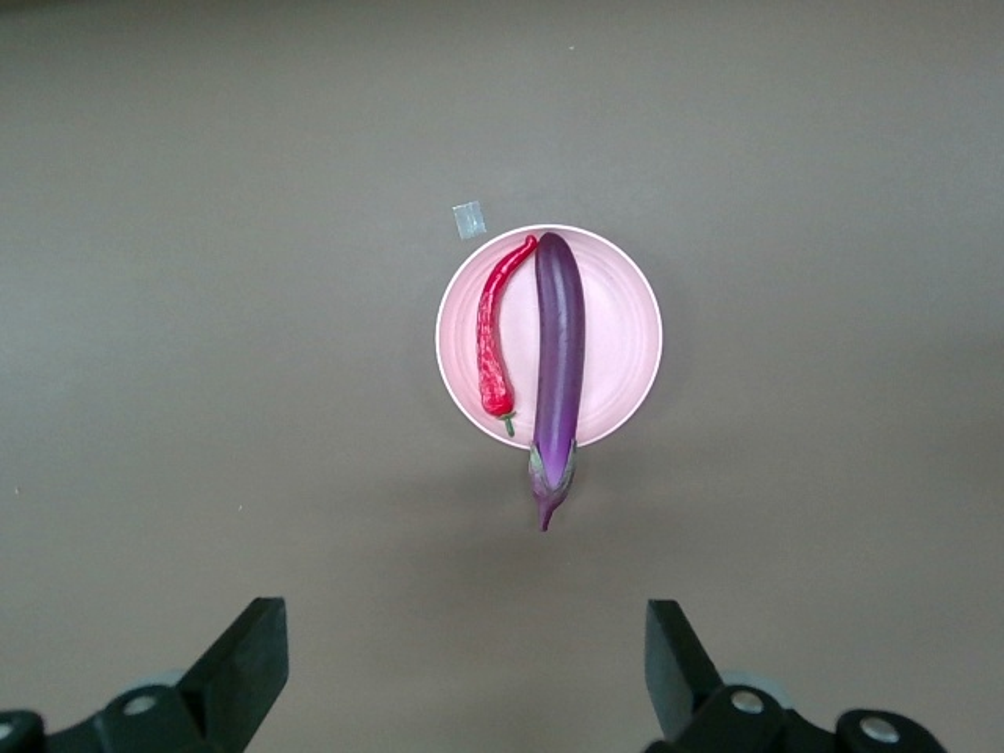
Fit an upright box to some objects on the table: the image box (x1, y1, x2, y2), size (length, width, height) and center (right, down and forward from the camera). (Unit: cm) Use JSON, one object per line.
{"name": "pink plate", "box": [436, 224, 662, 449], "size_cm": [19.4, 19.1, 2.3], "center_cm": [4.1, -3.6, 54.4]}

